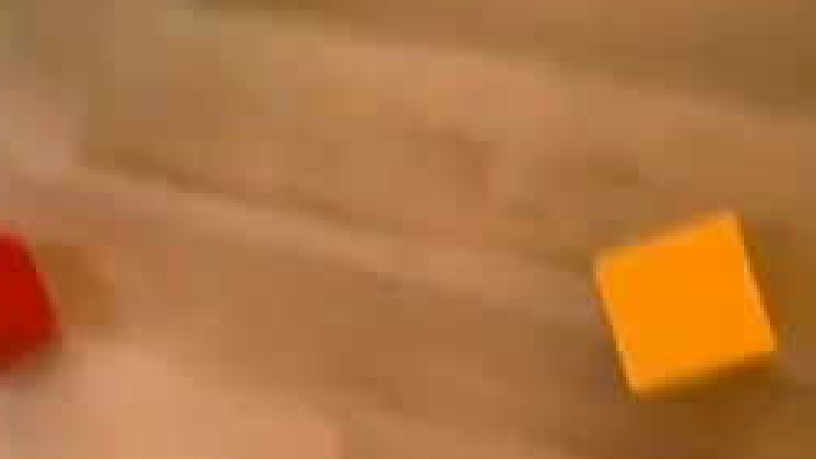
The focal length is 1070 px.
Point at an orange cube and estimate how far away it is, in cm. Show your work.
Location: (683, 309)
Opposite edges: (660, 233), (707, 380)
Apparent span = sqrt((707 - 660)**2 + (380 - 233)**2) = 154 px
Physical span ~ 3.1 cm
Depth = focal length * physical span / apparent span = 1070 * 3.1 / 154 = 21.5 cm
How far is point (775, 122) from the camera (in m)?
0.24
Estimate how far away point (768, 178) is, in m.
0.24
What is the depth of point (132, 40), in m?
0.29
